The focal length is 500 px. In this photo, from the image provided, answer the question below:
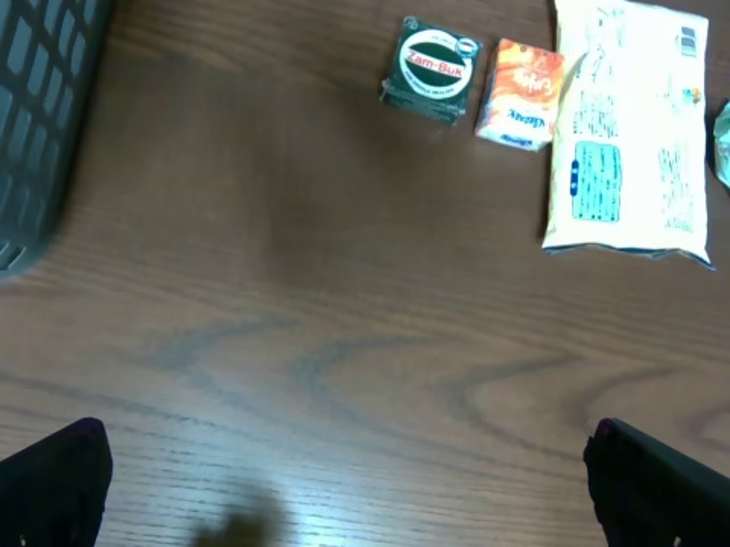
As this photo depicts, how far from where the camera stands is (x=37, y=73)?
249 millimetres

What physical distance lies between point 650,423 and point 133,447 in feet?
1.231

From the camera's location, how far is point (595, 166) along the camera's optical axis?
364 mm

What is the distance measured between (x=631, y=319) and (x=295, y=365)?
0.855ft

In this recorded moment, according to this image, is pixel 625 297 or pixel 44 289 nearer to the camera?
pixel 44 289

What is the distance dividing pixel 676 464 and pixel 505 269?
31.0cm

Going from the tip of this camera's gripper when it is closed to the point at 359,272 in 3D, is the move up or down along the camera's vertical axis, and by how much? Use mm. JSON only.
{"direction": "up", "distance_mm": 34}

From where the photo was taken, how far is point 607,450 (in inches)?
3.49

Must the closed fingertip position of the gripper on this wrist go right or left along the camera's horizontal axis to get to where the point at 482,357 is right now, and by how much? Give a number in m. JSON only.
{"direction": "right", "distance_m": 0.091}

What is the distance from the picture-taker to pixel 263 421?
33.7cm

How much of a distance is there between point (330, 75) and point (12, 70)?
0.215m

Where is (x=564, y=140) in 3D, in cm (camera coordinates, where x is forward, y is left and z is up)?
(37.0, -14.7, 9.8)

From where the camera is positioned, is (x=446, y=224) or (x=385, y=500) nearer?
(x=385, y=500)

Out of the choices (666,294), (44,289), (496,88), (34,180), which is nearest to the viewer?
(34,180)

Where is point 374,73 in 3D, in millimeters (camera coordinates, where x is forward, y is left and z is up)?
(384, -7, 155)

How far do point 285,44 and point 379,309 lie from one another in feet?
0.704

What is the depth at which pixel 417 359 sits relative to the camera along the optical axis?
35.9cm

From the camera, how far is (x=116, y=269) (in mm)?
334

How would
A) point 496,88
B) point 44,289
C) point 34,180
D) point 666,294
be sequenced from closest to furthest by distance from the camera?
point 34,180, point 44,289, point 496,88, point 666,294

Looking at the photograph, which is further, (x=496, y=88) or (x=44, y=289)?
(x=496, y=88)

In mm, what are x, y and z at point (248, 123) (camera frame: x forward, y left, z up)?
(363, 87, 111)

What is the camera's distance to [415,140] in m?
0.382

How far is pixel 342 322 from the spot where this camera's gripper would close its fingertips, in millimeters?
259

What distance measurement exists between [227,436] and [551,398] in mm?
236

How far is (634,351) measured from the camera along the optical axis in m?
0.386

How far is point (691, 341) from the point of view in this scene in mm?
395

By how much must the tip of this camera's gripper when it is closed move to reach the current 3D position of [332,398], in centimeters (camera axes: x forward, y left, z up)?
(25.1, 1.8, -5.4)
